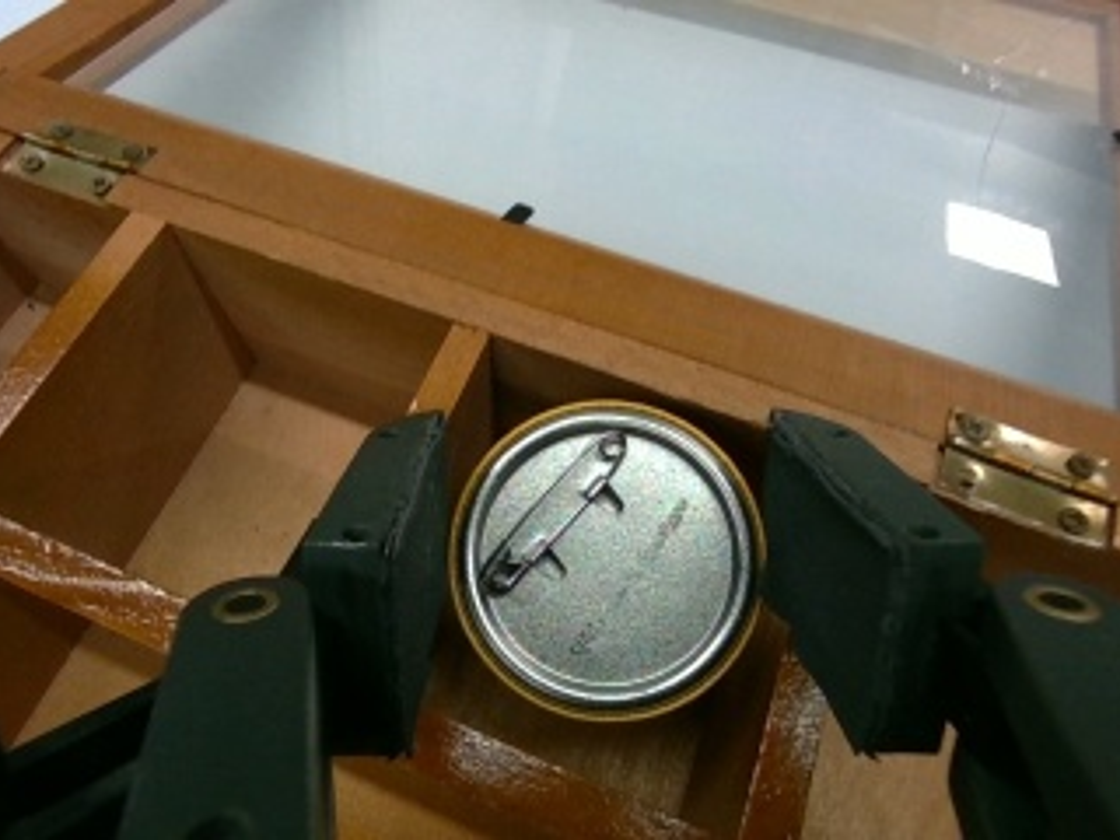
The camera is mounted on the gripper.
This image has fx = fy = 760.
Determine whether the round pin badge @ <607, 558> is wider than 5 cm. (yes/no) no
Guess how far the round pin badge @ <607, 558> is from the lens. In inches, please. I'd estimate 3.4 in.
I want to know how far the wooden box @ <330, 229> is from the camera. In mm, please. The camera is 136 mm from the wooden box @ <330, 229>.
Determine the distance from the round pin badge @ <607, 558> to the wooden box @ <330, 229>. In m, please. Straight line: 0.083 m.
